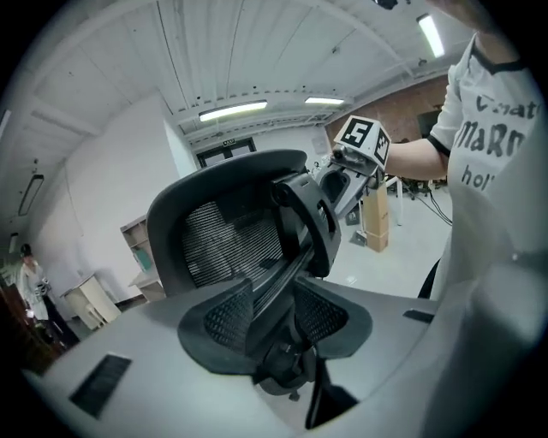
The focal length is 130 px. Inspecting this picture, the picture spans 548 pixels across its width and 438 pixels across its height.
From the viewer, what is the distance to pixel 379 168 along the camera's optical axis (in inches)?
7.47

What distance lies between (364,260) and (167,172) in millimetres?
2461

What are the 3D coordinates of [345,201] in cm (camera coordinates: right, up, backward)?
(12.6, 2.6, -20.6)

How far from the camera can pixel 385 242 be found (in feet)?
3.902

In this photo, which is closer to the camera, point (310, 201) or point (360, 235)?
point (310, 201)

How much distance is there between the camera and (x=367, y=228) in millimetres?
1277

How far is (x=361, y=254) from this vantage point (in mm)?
1318

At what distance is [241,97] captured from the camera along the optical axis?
6.329ft

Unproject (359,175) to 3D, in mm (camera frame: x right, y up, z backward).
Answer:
(161, 76, -209)

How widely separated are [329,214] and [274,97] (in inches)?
125.98

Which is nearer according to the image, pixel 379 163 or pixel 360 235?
pixel 379 163

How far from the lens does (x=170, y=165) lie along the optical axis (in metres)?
1.204

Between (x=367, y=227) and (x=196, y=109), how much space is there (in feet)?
10.565

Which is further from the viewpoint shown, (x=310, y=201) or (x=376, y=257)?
(x=376, y=257)

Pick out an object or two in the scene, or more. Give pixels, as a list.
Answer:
- person (25,282)

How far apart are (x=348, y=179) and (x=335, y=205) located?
0.061 m

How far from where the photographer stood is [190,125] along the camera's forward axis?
2.128m

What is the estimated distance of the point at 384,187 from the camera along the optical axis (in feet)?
3.246
